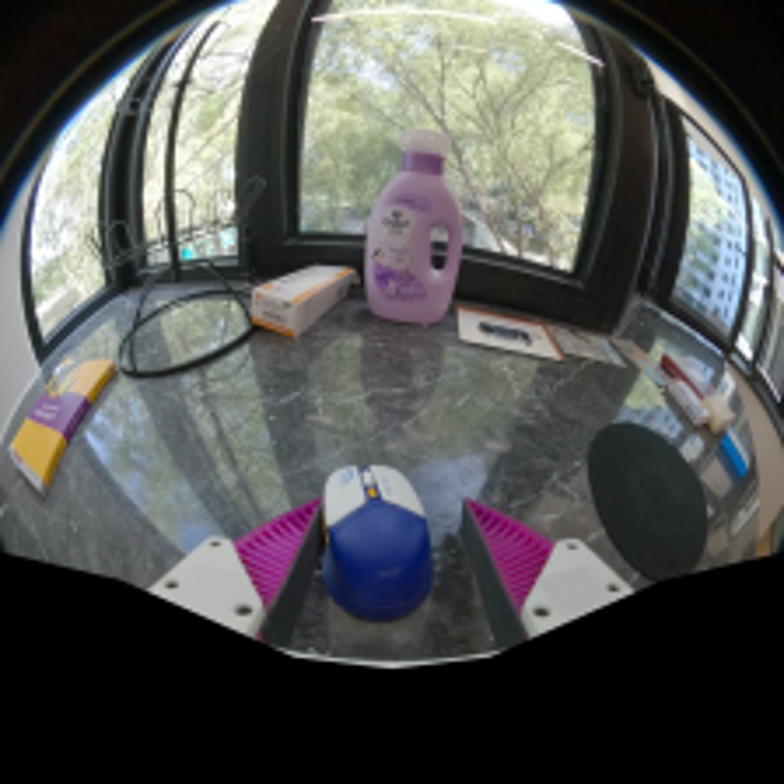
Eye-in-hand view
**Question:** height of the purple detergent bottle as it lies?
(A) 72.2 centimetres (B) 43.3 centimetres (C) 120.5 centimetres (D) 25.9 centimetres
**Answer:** D

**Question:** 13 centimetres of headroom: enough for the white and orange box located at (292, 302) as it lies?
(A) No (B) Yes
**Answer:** B

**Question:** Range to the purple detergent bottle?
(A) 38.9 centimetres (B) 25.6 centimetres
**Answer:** A

